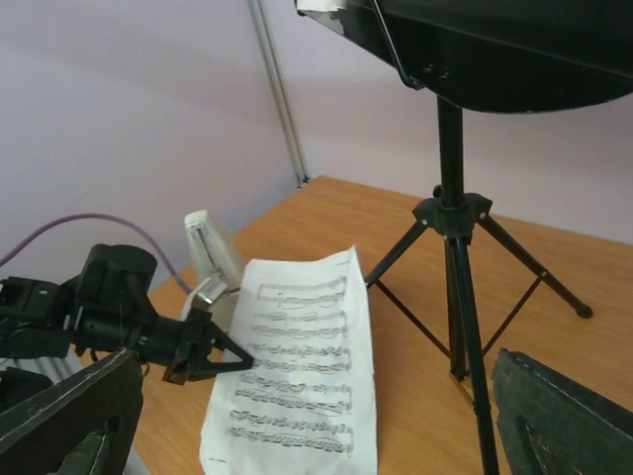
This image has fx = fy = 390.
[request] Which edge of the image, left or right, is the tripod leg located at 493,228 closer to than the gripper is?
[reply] right
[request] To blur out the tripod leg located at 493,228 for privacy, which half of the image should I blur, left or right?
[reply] right
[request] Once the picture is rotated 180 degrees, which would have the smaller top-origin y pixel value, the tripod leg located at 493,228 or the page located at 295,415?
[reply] the page
